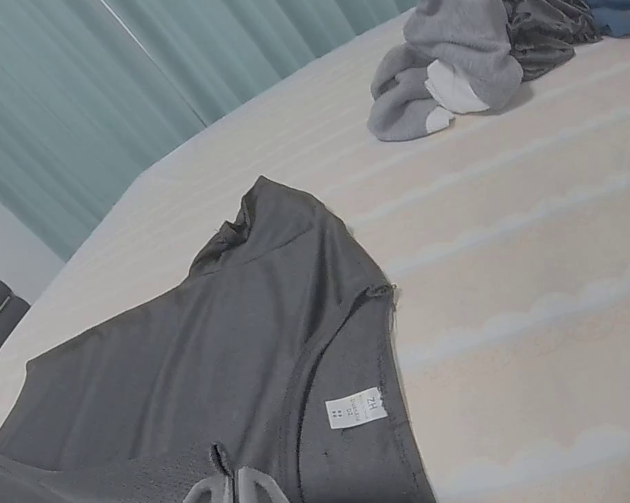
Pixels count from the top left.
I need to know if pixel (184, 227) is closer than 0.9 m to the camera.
yes
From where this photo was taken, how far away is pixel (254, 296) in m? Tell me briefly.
Pixel (254, 296) appears at a camera distance of 0.319 m.
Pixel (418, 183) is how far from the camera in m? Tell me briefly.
The range from the camera to pixel (418, 183) is 0.333 m.
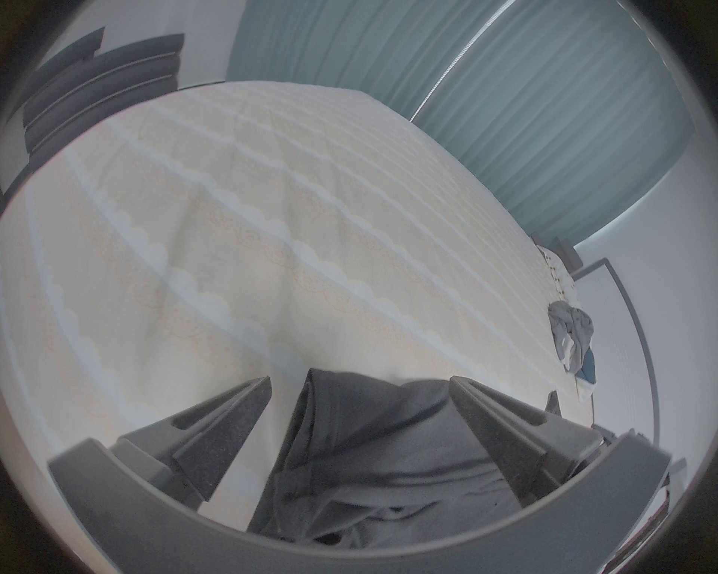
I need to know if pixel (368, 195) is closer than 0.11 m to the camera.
no
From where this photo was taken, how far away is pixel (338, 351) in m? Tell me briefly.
Pixel (338, 351) appears at a camera distance of 0.132 m.
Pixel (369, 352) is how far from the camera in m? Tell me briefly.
The range from the camera to pixel (369, 352) is 0.143 m.
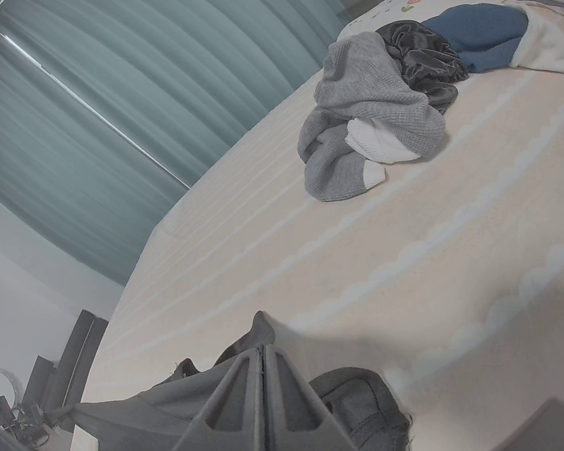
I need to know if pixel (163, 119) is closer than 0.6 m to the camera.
no
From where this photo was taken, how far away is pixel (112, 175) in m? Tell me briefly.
Pixel (112, 175) appears at a camera distance of 1.336 m.
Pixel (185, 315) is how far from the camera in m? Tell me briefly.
The range from the camera to pixel (185, 315) is 0.327 m.
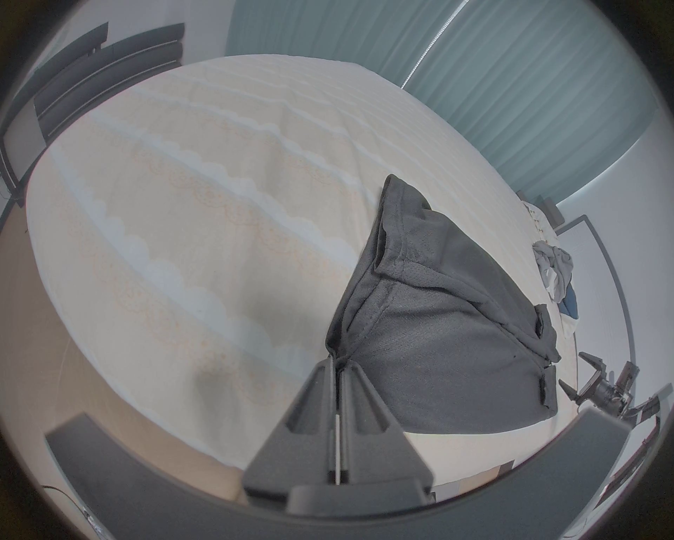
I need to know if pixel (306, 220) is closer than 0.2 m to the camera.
yes
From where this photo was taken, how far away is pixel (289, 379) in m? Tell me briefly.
Pixel (289, 379) appears at a camera distance of 0.081 m.
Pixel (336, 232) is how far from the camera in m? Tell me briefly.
The range from the camera to pixel (336, 232) is 0.132 m.
